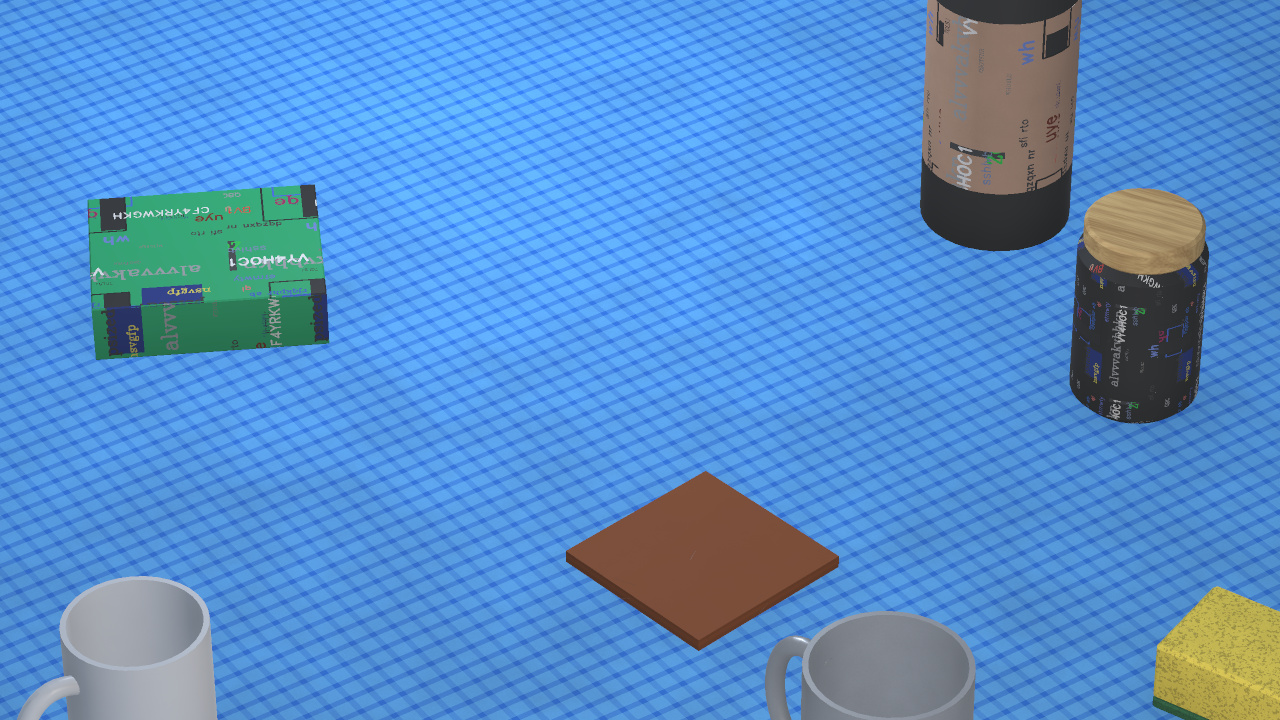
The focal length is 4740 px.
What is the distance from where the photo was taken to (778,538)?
2.531m

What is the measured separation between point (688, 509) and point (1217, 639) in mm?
310

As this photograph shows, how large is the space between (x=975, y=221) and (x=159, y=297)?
1.558 feet

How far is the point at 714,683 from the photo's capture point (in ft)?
8.022

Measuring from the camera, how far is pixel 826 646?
2304mm

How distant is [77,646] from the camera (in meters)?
2.340

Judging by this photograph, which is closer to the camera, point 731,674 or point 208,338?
point 731,674

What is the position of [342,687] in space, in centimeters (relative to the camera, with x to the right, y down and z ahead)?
(-15.3, 16.9, 244.4)

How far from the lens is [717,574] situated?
98.67 inches

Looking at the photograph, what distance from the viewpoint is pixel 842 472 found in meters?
2.590

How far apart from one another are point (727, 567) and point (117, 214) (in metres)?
0.455

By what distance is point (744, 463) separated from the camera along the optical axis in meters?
2.597

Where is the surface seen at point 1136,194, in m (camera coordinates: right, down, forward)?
(0.272, -0.091, 2.601)

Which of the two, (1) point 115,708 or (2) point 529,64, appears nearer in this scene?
(1) point 115,708

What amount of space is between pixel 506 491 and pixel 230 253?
242mm

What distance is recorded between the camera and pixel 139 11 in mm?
2979

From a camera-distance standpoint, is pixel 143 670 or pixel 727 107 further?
pixel 727 107
